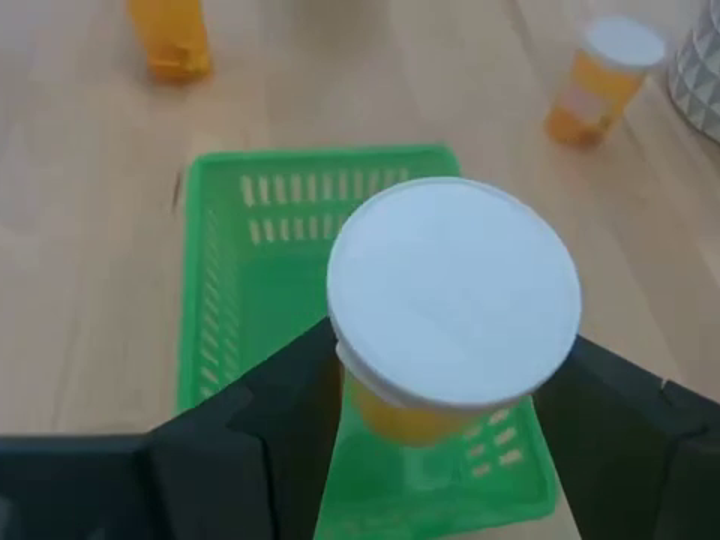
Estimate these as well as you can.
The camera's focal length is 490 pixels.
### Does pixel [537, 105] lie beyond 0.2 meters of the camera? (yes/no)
Yes

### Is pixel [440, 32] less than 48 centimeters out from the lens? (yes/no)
Yes

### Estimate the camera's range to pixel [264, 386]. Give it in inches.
Roughly 2.9 inches from the viewpoint.

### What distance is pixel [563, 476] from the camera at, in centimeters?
I'd say 8.6 centimeters.

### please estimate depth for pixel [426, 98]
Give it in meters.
The depth is 0.318 meters.

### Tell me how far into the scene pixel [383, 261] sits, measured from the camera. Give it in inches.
About 3.5 inches.

